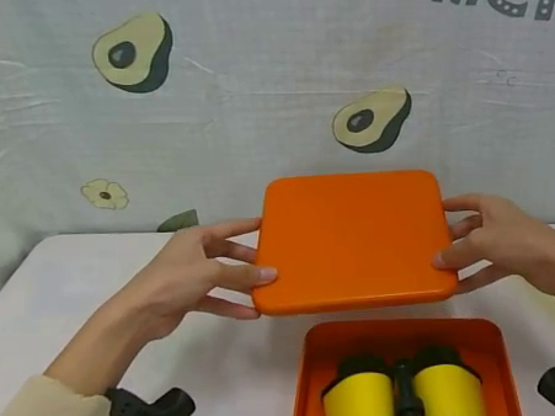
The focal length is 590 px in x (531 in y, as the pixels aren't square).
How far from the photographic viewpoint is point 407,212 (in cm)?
57.4

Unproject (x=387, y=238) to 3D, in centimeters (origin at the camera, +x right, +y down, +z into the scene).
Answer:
(10.4, 3.2, 55.5)

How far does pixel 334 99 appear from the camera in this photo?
2.168ft

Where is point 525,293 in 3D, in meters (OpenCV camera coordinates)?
(0.266, 0.104, 0.617)

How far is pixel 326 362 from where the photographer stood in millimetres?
558

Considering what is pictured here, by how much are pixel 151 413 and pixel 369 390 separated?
0.568 feet

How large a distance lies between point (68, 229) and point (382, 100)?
438 millimetres

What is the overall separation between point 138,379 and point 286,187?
241 millimetres

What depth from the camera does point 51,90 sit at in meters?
0.679

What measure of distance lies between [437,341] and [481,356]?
42 mm

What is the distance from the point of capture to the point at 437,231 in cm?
55.2

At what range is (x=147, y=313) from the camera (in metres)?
0.474

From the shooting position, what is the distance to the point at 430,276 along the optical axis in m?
0.518

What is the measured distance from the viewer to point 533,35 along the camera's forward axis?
0.558m

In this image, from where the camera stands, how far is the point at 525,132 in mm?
642

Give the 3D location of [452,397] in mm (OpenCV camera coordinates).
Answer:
(145, 174, 492)
